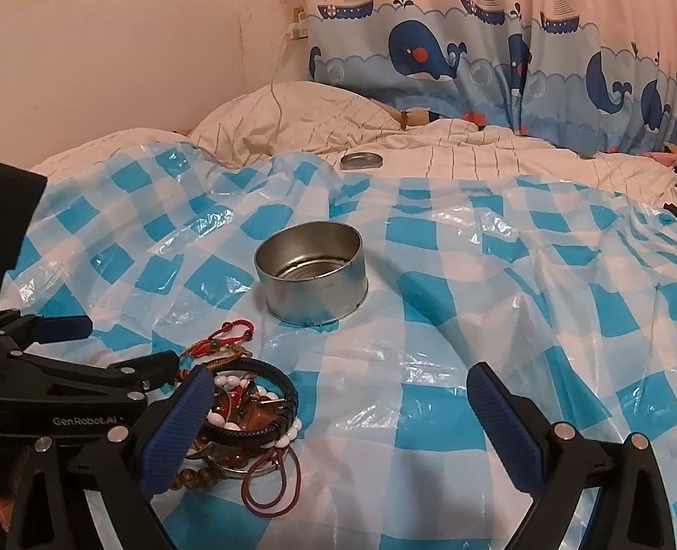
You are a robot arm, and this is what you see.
Question: Going by depth from the camera, is the white quilt at column 439, row 156 the nearer one relative to the surface at column 357, row 449? Yes or no?
Answer: no

Question: how far away is the flat round lid at column 361, row 161 from the white quilt at column 439, row 156
I need it in centimetres.
Answer: around 19.7 cm

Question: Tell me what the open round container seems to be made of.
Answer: Shiny silver metal

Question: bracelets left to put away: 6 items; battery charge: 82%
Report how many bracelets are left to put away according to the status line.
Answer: There are 6 items left to put away.

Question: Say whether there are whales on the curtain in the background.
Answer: Yes, the curtain has whales printed on it.

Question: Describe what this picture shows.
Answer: A black gripper is over a blue and white checked sheet on a bed, with a pile of bracelets and an open round tin on it and a whale-print curtain behind.

